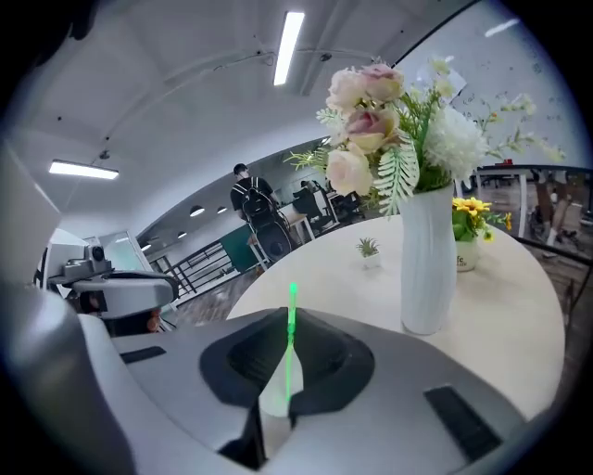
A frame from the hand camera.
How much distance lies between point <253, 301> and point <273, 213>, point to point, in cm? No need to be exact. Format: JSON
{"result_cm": 111}
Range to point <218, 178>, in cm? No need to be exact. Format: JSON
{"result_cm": 245}
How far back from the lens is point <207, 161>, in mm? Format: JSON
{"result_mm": 2317}
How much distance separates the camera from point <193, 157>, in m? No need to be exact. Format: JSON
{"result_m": 2.22}
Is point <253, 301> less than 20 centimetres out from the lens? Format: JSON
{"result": false}
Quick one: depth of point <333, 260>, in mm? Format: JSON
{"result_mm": 539}
